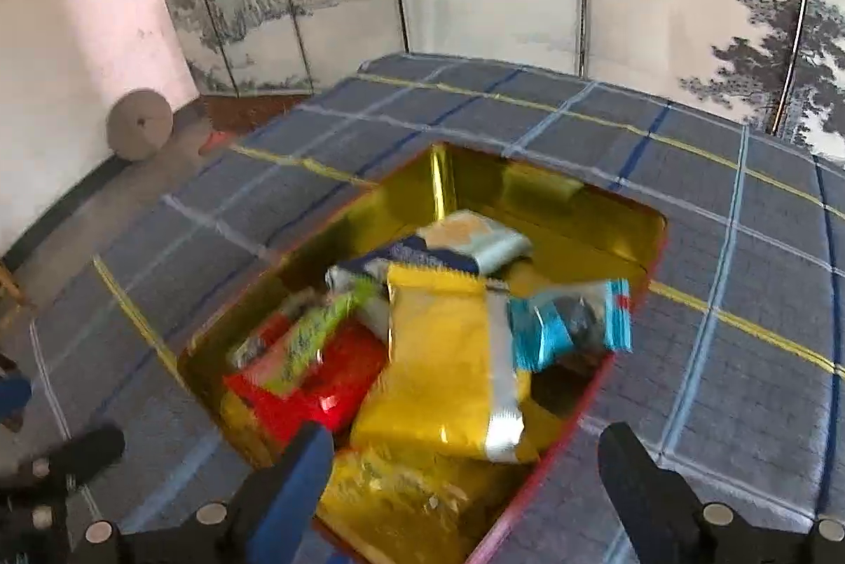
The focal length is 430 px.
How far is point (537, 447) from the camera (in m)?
0.167
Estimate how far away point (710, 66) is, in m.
0.722
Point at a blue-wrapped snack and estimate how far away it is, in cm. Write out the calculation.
Pixel: (586, 318)
Edge pixels: (511, 333), (629, 318)
Span in the image = sqrt((629 - 511)^2 + (333 - 318)^2) = 119 px
Real span: about 5.3 cm
Depth = focal length * real span / span in the image = 430 * 5.3 / 119 = 19.2 cm
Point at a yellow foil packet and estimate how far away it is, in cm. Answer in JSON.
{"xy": [445, 394], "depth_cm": 15.8}
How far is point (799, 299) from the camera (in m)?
0.243
